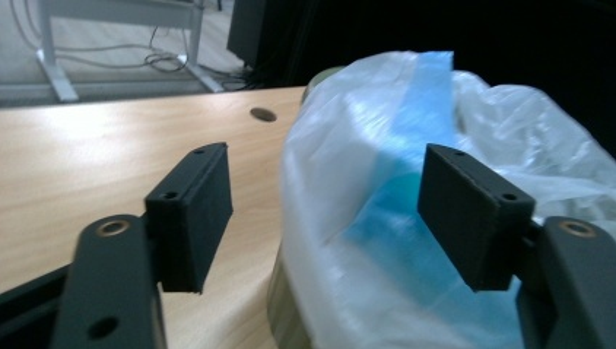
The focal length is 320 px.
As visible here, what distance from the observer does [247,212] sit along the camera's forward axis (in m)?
0.368

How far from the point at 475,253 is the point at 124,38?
101.01 inches

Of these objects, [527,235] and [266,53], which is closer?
[527,235]

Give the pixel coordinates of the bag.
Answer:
(378, 219)

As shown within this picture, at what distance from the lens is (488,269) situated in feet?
0.255

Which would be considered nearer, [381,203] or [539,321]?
[539,321]

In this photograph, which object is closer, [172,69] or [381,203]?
[381,203]

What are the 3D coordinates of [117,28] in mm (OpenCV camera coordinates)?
(-1324, -1015, 2188)

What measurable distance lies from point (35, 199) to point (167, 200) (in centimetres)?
31.2

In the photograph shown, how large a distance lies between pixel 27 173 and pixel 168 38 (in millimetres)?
2358

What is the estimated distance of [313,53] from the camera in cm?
164.1

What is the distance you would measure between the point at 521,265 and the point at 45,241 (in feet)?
1.097

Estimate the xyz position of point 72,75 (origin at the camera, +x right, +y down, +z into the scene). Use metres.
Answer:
(-1.192, -0.502, 1.590)

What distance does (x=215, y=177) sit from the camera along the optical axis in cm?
9.5

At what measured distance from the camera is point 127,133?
0.409 meters

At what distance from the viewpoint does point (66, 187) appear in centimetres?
31.4

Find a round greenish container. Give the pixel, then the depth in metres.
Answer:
(286, 313), 0.241 metres

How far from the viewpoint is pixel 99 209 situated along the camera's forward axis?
0.307m

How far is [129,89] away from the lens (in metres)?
1.654
